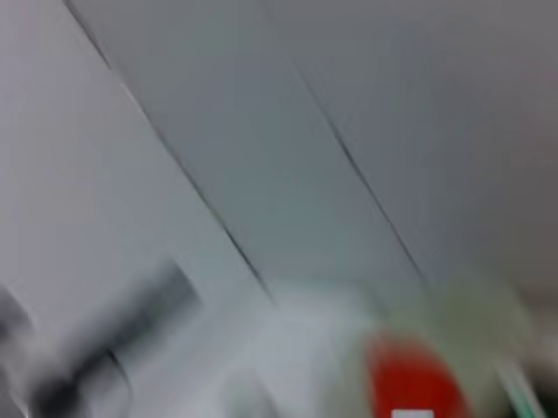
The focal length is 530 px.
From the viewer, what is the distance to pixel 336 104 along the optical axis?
1.828ft

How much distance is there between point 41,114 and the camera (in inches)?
31.50

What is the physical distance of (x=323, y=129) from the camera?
0.597 meters

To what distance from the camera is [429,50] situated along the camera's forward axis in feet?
1.442

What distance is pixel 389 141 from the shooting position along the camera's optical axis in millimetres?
539

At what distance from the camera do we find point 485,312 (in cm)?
54.3

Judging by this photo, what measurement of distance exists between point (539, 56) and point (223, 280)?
2.237 feet

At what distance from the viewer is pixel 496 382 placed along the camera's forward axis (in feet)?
1.526

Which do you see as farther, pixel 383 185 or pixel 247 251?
pixel 247 251

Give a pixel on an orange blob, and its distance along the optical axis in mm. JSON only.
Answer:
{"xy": [410, 374], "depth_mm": 508}

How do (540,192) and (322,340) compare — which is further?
(322,340)

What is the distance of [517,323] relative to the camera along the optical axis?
0.509 metres

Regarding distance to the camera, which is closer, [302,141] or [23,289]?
[302,141]

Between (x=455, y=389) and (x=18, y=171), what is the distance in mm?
665

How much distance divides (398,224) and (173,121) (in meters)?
0.397

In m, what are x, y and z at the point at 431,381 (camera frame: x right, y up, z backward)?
(0.133, -0.156, -0.484)

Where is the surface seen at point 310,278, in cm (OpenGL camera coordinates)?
(4.1, -10.9, -84.3)

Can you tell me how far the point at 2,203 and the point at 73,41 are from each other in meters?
0.266
